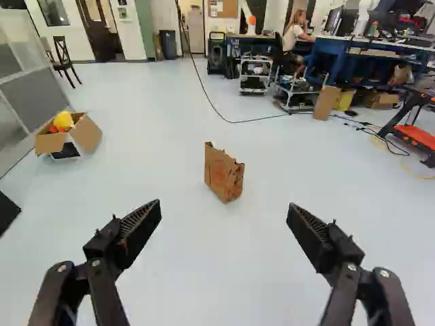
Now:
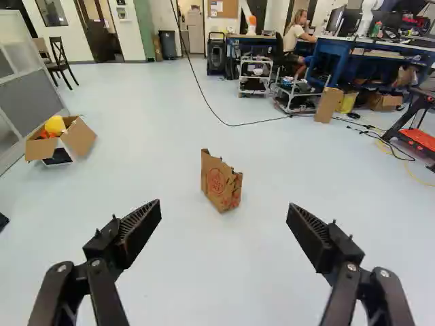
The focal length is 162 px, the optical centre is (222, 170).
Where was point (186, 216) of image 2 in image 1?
[191, 206]
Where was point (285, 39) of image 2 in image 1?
[284, 38]
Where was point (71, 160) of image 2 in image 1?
[78, 154]
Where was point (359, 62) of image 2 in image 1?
[356, 61]
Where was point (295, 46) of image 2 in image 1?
[294, 46]
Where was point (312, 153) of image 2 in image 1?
[310, 148]
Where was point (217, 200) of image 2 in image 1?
[220, 191]
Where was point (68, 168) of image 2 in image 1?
[76, 162]
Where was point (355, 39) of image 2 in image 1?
[352, 39]
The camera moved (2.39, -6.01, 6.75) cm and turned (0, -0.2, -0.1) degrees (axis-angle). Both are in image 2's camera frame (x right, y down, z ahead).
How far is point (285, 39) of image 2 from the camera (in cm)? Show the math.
In image 1: (284, 38)
Lens distortion: small
Corrected for the turn = (284, 38) rotated by (0, 0.2, 0.1) degrees = (285, 38)
Disparity in y = 38 - 39 = -1 px, too small to triangulate
Estimated depth: about 330.1 cm
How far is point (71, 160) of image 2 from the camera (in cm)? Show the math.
In image 1: (78, 154)
Lens distortion: small
Corrected for the turn = (78, 154) rotated by (0, 0.2, 0.1) degrees = (79, 154)
Disparity in x = 79 - 71 = 8 px, too small to triangulate
Estimated depth: about 153.6 cm
